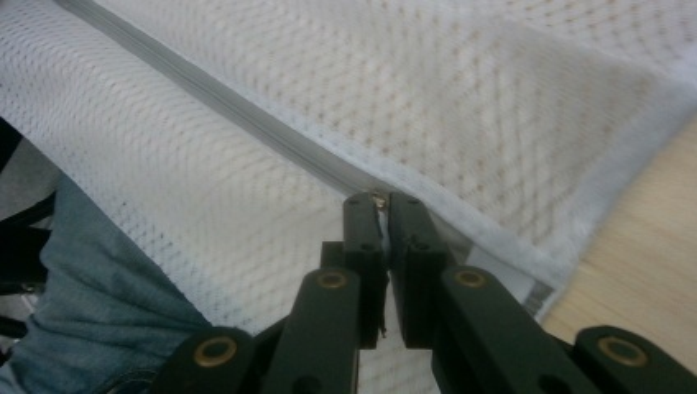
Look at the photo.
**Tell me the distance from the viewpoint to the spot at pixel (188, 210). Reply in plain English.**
The depth of the spot at pixel (188, 210) is 174 millimetres.

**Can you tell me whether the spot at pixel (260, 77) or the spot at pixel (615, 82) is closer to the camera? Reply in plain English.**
Weighing the spot at pixel (260, 77) against the spot at pixel (615, 82) for camera distance, the nearer is the spot at pixel (615, 82).

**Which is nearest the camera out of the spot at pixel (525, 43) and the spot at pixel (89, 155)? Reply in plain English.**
Between the spot at pixel (525, 43) and the spot at pixel (89, 155), the one that comes first in depth is the spot at pixel (525, 43).

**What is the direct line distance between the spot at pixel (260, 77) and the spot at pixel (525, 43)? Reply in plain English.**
Measured in 3D, the distance from the spot at pixel (260, 77) to the spot at pixel (525, 43) is 117 millimetres.

